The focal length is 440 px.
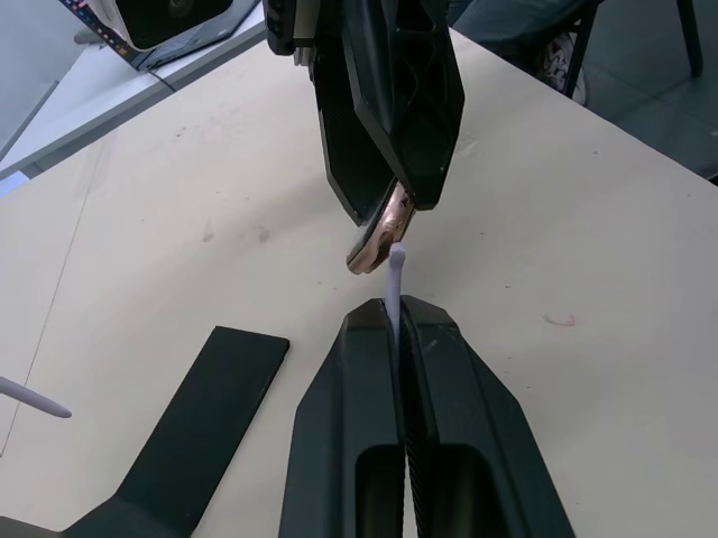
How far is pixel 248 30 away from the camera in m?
0.760

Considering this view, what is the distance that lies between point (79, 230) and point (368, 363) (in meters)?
0.481

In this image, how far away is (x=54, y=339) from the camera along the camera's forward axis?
0.336 metres

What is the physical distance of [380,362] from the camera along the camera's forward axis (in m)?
0.070

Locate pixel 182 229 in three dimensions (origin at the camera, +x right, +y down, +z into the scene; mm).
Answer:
(-141, -33, 358)

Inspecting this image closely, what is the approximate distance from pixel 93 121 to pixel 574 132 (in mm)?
910

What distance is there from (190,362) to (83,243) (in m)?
0.253

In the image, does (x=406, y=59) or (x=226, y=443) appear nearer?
(x=406, y=59)

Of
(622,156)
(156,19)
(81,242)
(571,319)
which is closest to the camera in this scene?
(156,19)

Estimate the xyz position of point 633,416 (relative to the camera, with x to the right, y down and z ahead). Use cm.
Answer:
(9.4, 4.9, 14.6)

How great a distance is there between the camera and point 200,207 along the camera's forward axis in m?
0.367

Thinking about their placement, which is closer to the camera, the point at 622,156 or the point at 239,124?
the point at 622,156

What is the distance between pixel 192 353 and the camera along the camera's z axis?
26.0 cm

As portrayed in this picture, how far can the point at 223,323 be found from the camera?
0.264 metres

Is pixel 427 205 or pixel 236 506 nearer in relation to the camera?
pixel 427 205

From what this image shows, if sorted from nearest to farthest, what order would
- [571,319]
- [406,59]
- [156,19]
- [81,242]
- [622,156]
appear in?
[406,59] < [156,19] < [571,319] < [622,156] < [81,242]

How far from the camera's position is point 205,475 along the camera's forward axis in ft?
0.641

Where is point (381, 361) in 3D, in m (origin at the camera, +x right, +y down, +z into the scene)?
(0.004, 0.015, 0.071)

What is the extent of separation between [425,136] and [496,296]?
114 mm

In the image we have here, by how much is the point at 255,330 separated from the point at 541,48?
2.970 ft

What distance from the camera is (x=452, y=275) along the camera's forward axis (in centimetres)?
21.4

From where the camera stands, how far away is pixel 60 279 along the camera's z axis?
0.399 metres

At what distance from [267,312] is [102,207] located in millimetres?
314
